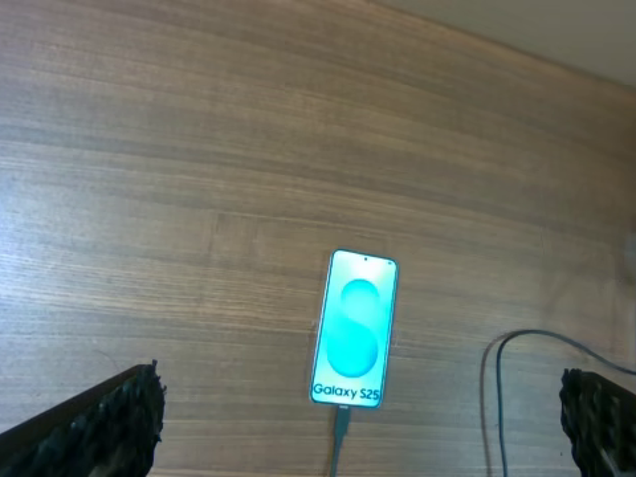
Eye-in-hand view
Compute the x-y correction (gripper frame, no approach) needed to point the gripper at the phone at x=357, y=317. left 0.5 inches, down 7.2 inches
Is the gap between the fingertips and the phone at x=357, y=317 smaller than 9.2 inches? nope
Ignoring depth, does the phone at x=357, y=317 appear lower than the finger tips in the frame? nope
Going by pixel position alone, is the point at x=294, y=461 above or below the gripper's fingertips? below
